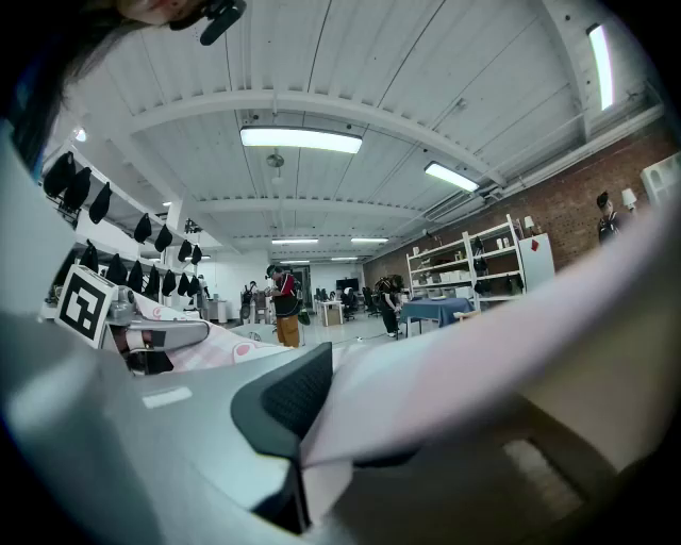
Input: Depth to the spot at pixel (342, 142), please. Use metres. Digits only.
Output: 1.34
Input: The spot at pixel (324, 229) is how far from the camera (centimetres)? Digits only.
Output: 432
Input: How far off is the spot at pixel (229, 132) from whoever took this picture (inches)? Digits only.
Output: 49
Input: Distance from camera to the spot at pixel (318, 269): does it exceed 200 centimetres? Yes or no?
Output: yes
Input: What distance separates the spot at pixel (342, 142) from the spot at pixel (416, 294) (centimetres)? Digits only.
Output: 420
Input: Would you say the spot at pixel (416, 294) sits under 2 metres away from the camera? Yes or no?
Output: no
